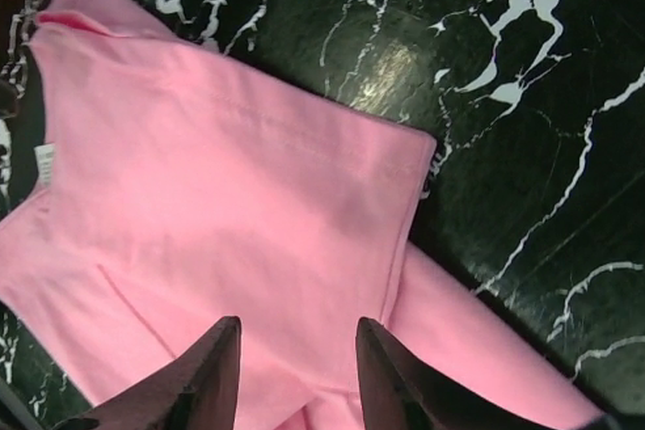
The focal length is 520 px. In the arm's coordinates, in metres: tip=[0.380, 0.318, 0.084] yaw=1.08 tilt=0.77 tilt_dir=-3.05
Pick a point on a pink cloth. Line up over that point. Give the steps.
Pink cloth: pixel (216, 190)
Spot straight below the gripper: (365, 280)
Gap right in the image ~ -0.067 m
Gap up in the image ~ 0.031 m
Image right, in the arm's axes = (cos(yaw), sin(yaw)) = (cos(1.08), sin(1.08)) = (0.471, 0.882)
Image up, in the arm's axes = (-sin(yaw), cos(yaw)) = (-0.882, 0.471)
Move = gap right * image right + gap up * image up = -0.067 * (0.471, 0.882) + 0.031 * (-0.882, 0.471) = (-0.059, -0.044) m
Target = tip + move = (0.380, 0.318) + (-0.059, -0.044) = (0.321, 0.274) m
Length of the move = sqrt((-0.059)**2 + (-0.044)**2) = 0.074 m
Lined up already (within 0.02 m)? 0.074 >= 0.02, so no
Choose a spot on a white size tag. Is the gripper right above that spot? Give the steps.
White size tag: pixel (45, 151)
Spot straight below the gripper: (365, 280)
Gap right in the image ~ -0.199 m
Gap up in the image ~ 0.046 m
Image right, in the arm's axes = (cos(yaw), sin(yaw)) = (cos(1.08), sin(1.08)) = (0.471, 0.882)
Image up, in the arm's axes = (-sin(yaw), cos(yaw)) = (-0.882, 0.471)
Move = gap right * image right + gap up * image up = -0.199 * (0.471, 0.882) + 0.046 * (-0.882, 0.471) = (-0.134, -0.154) m
Target = tip + move = (0.380, 0.318) + (-0.134, -0.154) = (0.246, 0.164) m
Length of the move = sqrt((-0.134)**2 + (-0.154)**2) = 0.204 m
Lined up (within 0.02 m)? 0.204 >= 0.02, so no
